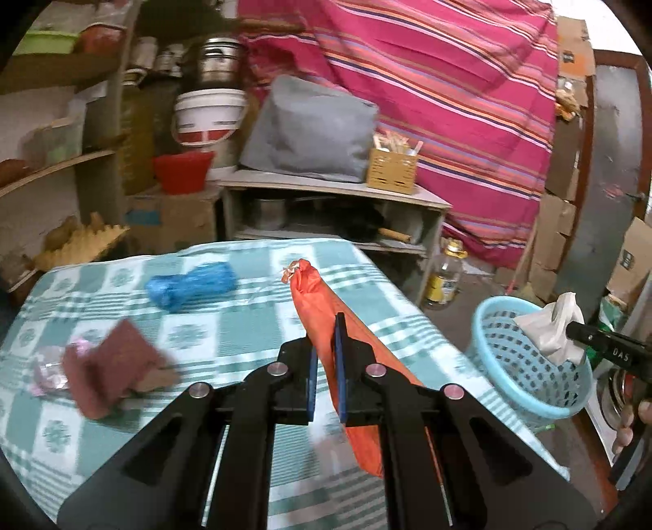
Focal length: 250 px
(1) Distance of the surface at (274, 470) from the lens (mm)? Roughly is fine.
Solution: About 145 mm from the camera.
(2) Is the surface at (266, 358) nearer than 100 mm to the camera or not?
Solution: No.
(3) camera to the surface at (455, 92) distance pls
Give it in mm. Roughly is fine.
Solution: 901 mm.
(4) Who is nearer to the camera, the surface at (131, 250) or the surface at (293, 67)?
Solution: Looks like the surface at (131, 250).
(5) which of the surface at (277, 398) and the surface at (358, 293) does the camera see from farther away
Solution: Probably the surface at (358, 293).
